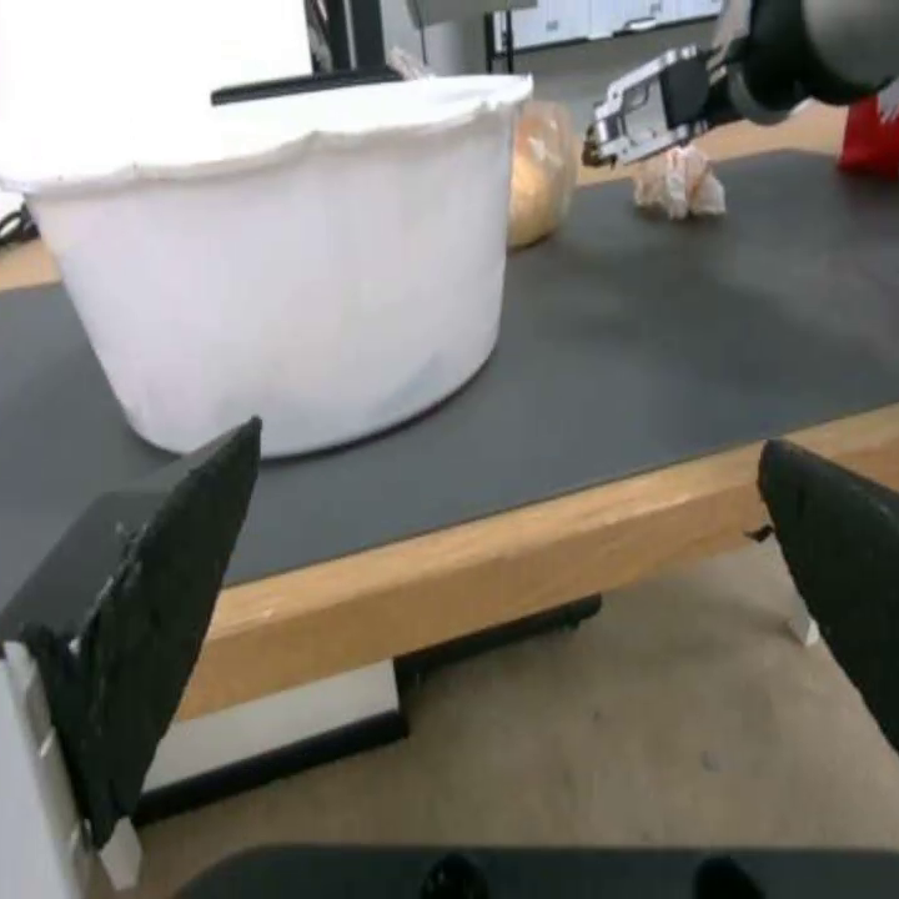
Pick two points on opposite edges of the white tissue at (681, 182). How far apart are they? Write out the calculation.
Actual size ≈ 6.6 cm
Edge pixels: (634, 188), (717, 178)
Apparent size = sqrt((717 - 634)^2 + (188 - 178)^2) = 84 px
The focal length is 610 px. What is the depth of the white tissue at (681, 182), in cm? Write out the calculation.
Distance from the camera = focal length * actual size / apparent size = 610 * 6.6 / 84 = 47.9 cm
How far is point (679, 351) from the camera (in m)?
0.28
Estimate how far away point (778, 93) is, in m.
0.32
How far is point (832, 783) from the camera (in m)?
0.97
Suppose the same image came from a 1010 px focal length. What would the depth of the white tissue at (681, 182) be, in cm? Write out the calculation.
Distance from the camera = focal length * actual size / apparent size = 1010 * 6.6 / 84 = 79.4 cm
